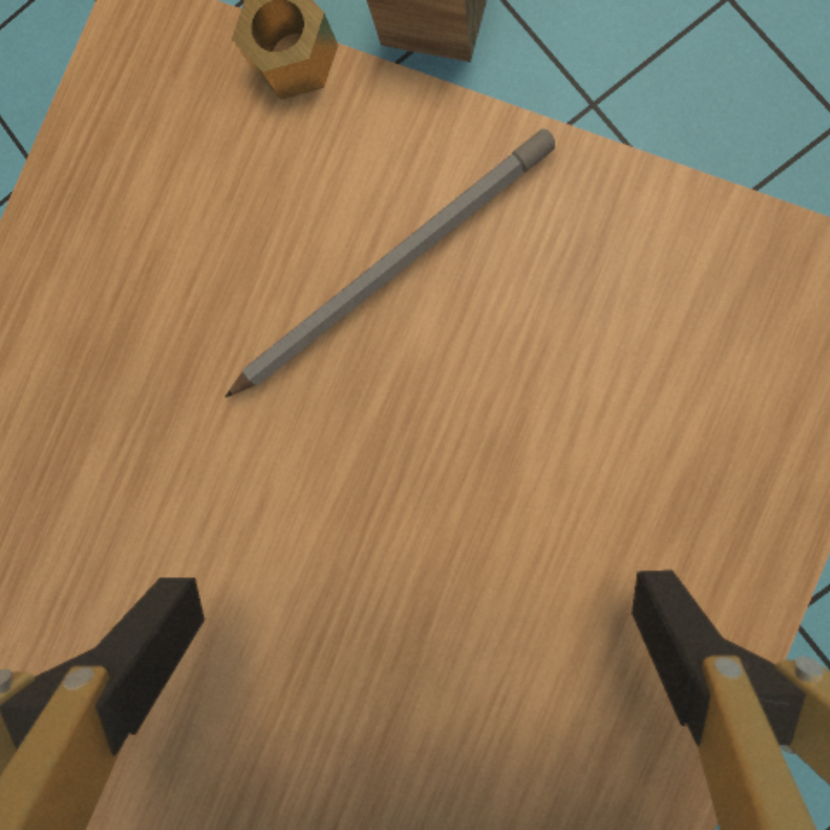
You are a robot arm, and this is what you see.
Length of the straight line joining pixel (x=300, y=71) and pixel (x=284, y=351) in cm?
8.6 cm.
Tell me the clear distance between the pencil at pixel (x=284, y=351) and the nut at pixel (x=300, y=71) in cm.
5.8 cm.
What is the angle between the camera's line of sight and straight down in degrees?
10 degrees.
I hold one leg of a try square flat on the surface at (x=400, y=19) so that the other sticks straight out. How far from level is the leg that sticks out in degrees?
0 degrees.
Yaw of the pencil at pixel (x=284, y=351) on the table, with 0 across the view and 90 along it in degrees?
37 degrees.
